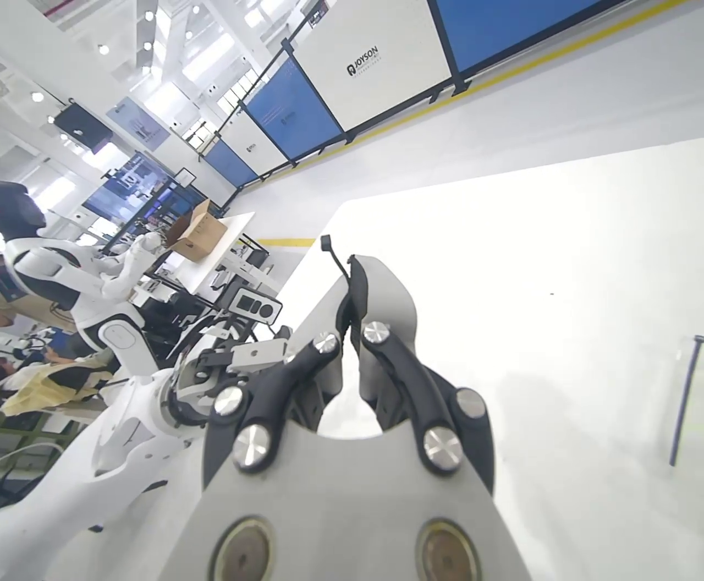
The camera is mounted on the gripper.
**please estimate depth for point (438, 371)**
The camera is 31.1 cm from point (438, 371).

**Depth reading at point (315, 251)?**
67.6 cm, roughly.

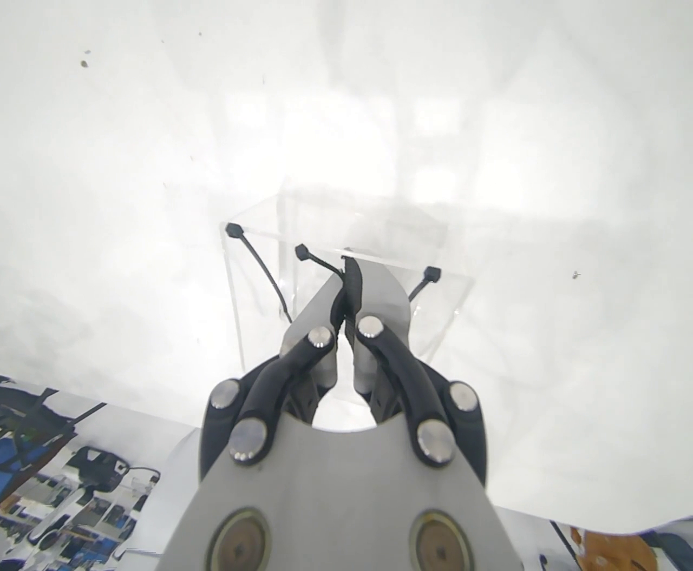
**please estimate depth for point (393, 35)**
The camera is 8.3 cm from point (393, 35).

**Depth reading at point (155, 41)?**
9.6 cm, roughly.

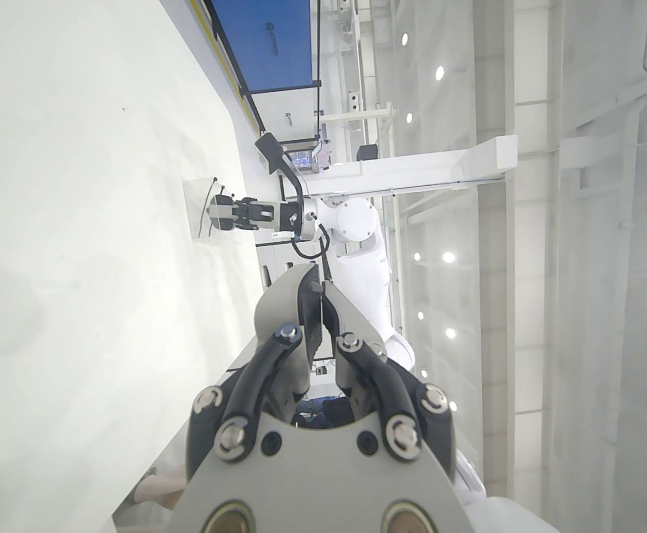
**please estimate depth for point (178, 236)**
The camera is 34.2 cm from point (178, 236).

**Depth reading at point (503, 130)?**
242.6 cm, roughly.

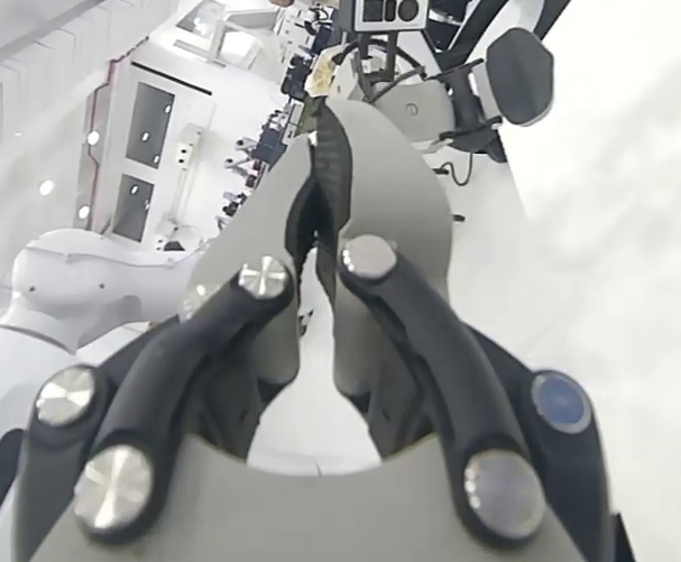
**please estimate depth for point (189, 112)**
The camera is 544.5 cm from point (189, 112).

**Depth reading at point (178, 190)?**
580.8 cm, roughly.

